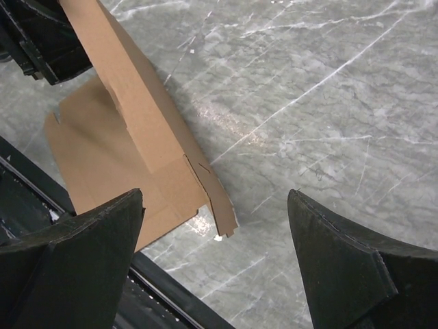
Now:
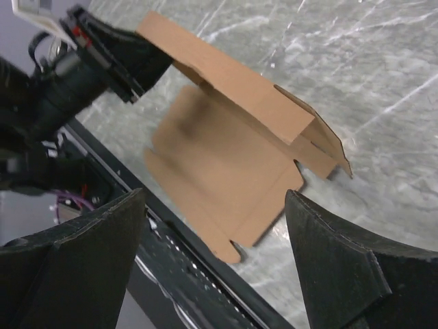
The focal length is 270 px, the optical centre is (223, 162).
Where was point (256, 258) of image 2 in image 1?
[172, 243]
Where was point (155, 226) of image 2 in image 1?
[56, 218]
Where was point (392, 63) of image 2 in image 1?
[297, 61]
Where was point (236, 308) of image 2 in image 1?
[150, 296]
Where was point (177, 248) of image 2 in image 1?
hidden
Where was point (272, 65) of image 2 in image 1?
[192, 51]
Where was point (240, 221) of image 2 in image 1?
[156, 207]
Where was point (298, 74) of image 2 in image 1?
[216, 62]
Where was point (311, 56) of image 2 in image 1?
[229, 47]
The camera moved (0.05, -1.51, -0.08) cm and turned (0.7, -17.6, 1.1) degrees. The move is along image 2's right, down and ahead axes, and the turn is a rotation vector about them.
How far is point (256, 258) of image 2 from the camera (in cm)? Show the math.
Match in image 1: (172, 243)
Lens distortion: small
Without the rotation = (172, 243) rotated by (-0.7, 17.6, -1.1) degrees = (257, 246)
Parallax in y = 246 - 258 = -12 px
Pixels from centre = 246 - 162 = 84 px
Depth = (focal length * move down - pixels from centre * move ahead) / parallax = (270 * (-1.51) - 84 * (-0.08)) / (-12) = (-407.7 - (-6.72)) / (-12) = -400.98 / (-12) = 33.4 cm
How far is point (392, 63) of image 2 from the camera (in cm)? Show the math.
Match in image 1: (297, 61)
Lens distortion: small
Without the rotation = (297, 61) rotated by (-0.7, 17.6, -1.1) degrees = (395, 48)
Parallax in y = 48 - 63 = -15 px
Pixels from centre = 48 - 162 = -114 px
Depth = (focal length * move down - pixels from centre * move ahead) / parallax = (270 * (-1.51) - (-114) * (-0.08)) / (-15) = (-407.7 - 9.12) / (-15) = -416.82 / (-15) = 27.8 cm
